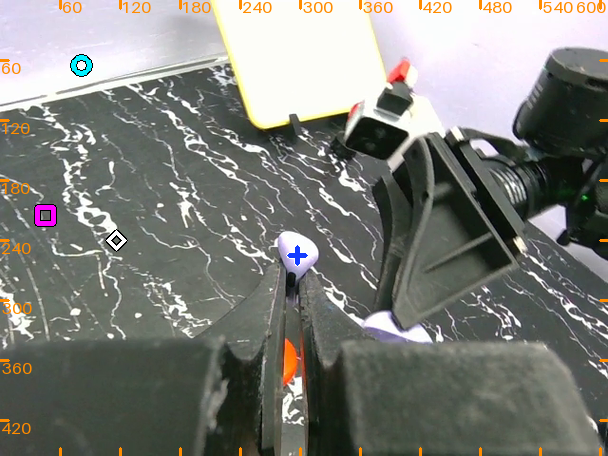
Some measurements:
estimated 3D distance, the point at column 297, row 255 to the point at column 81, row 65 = 48.0 centimeters
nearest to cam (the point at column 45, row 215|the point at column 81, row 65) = The point at column 45, row 215
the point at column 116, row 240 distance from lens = 35.6 centimeters
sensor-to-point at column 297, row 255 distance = 13.4 centimeters
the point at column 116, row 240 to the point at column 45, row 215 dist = 6.9 centimeters
